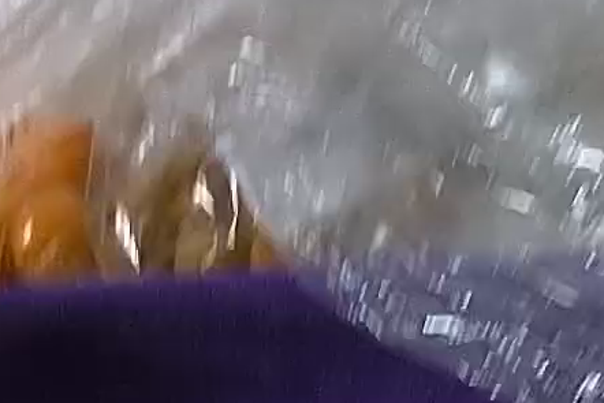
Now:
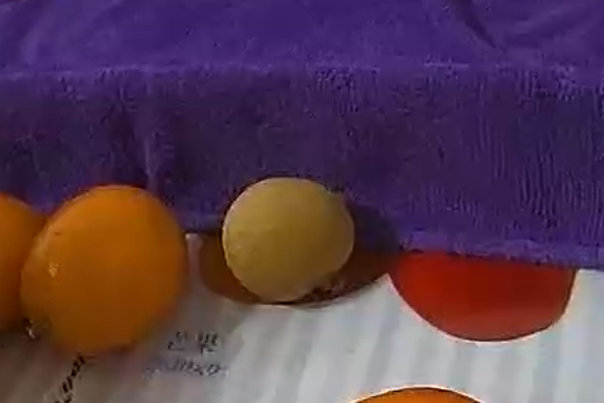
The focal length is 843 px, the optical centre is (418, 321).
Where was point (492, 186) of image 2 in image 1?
out of view
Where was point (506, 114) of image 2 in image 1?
out of view
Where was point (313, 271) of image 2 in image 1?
out of view
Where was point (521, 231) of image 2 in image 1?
out of view
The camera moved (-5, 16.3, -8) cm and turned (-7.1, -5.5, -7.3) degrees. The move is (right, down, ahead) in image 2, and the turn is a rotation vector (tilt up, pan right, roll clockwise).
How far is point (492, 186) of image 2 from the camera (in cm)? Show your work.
Same point in image 1: out of view, so can't triangulate
Depth ≈ 16.1 cm
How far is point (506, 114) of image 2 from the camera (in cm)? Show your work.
Same point in image 1: out of view, so can't triangulate
Depth ≈ 15.1 cm
